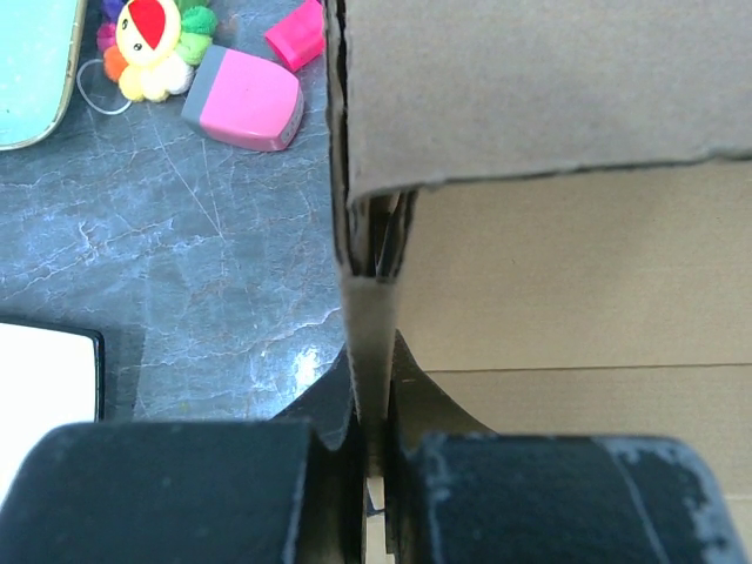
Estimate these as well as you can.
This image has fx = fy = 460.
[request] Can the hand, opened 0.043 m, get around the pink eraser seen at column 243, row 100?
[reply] No.
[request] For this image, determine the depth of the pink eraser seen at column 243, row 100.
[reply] 226 mm, roughly.
